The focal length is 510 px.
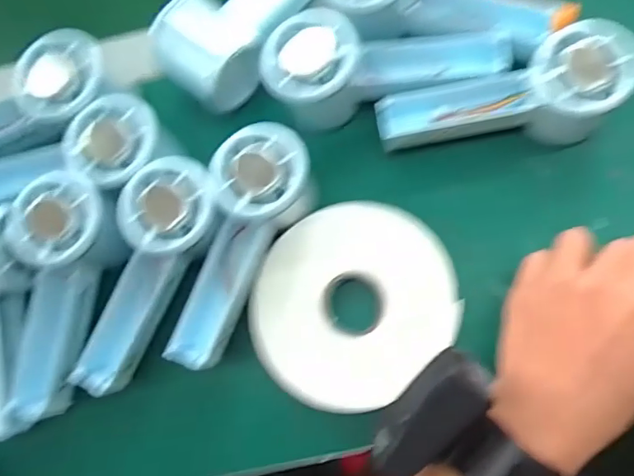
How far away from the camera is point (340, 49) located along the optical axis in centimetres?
32.3

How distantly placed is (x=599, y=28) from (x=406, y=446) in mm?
265

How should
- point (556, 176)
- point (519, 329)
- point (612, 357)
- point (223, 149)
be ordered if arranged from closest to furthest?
point (612, 357)
point (519, 329)
point (223, 149)
point (556, 176)

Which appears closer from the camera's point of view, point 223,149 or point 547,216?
point 223,149

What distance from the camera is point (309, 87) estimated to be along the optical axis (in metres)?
0.326

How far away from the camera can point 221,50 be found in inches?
13.82

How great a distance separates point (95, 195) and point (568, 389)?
29.3cm

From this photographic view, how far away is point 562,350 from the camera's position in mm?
237

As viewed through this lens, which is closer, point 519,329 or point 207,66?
point 519,329

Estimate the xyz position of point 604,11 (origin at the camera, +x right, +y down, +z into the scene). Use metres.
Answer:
(0.214, -0.169, 0.367)

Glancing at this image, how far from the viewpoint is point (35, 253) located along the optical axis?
0.332 m

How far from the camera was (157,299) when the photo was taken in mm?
353

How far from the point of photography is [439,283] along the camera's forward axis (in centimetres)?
32.2

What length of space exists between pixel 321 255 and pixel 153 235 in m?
0.105

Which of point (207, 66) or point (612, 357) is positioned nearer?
point (612, 357)

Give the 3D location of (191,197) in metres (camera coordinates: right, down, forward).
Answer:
(-0.076, -0.025, 0.325)

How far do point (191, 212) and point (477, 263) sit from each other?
0.692 feet

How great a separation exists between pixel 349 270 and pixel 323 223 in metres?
0.036

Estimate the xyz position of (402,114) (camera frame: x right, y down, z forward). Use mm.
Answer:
(56, -80, 329)

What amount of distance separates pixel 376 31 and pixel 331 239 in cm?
15.1

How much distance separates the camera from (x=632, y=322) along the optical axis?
0.737ft

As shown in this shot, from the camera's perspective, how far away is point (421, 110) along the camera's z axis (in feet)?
1.081

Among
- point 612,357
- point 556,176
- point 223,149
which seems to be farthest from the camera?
point 556,176
